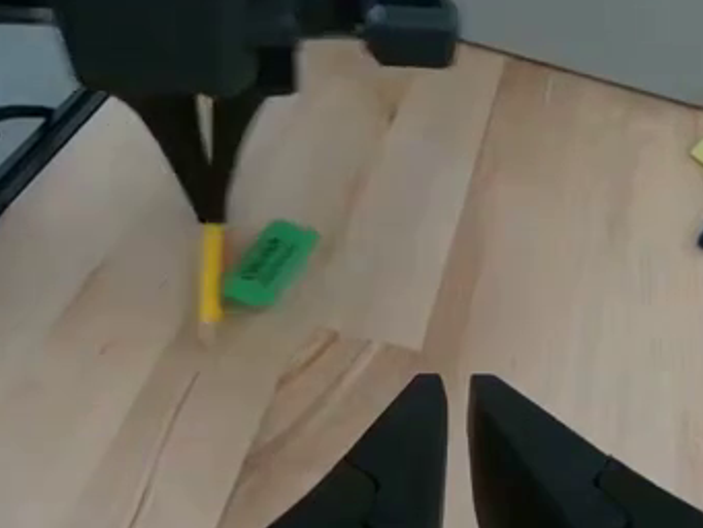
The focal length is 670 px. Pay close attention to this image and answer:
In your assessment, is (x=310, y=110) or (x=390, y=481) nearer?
(x=390, y=481)

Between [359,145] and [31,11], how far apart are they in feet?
0.497

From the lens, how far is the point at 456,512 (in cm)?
20.5

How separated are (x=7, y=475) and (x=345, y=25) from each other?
184 mm

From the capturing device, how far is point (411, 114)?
0.346 meters

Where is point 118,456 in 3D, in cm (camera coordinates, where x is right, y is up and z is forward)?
(-7.7, -6.4, 22.5)

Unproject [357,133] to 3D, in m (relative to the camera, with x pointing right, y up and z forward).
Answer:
(0.004, 0.065, 0.337)

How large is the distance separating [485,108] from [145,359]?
21.1 centimetres

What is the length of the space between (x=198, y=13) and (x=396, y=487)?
12.9cm

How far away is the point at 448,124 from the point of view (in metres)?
0.340

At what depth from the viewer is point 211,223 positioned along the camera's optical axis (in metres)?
0.274

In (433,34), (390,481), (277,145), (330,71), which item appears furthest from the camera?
(330,71)

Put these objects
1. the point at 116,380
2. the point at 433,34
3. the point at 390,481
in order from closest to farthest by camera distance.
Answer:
the point at 390,481
the point at 433,34
the point at 116,380

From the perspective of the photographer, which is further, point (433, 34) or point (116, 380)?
point (116, 380)

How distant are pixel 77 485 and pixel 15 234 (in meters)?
0.129

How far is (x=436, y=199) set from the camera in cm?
30.3

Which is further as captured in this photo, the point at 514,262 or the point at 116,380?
the point at 514,262

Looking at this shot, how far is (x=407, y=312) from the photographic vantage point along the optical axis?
26.0 centimetres

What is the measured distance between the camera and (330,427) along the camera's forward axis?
228 millimetres

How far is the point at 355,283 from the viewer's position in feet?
0.889

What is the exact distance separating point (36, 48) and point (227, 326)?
0.812ft

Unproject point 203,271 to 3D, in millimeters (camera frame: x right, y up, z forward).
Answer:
(-57, -3, 264)

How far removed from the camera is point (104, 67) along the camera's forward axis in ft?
0.556
